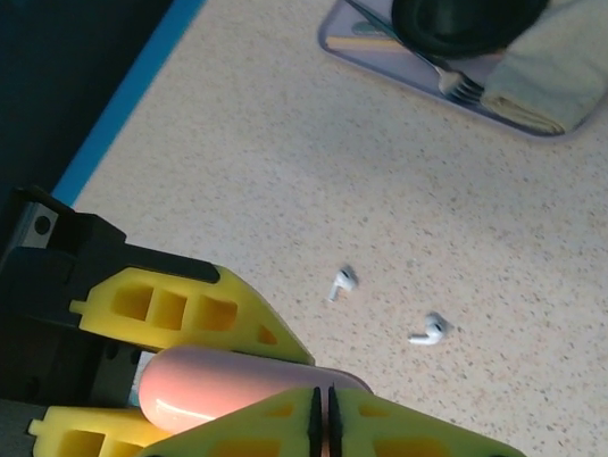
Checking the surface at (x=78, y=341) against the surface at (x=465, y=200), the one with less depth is the surface at (x=78, y=341).
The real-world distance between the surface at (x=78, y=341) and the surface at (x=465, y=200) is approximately 0.345 m.
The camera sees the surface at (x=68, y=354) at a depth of 0.142 m.
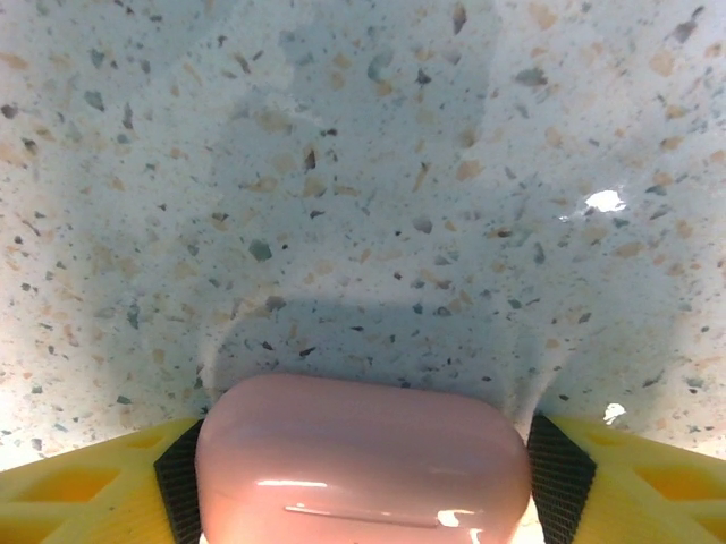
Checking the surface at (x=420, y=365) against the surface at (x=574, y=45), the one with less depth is the surface at (x=574, y=45).
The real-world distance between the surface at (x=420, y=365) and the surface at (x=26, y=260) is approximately 0.074 m.
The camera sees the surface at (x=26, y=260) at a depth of 0.078 m.
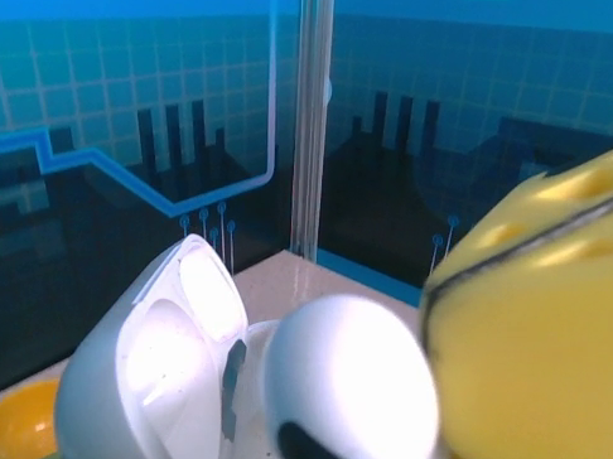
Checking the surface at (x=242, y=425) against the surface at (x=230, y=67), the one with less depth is the surface at (x=242, y=425).
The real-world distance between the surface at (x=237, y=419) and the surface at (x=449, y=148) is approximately 0.708 m.
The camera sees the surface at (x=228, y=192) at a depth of 0.773 m.
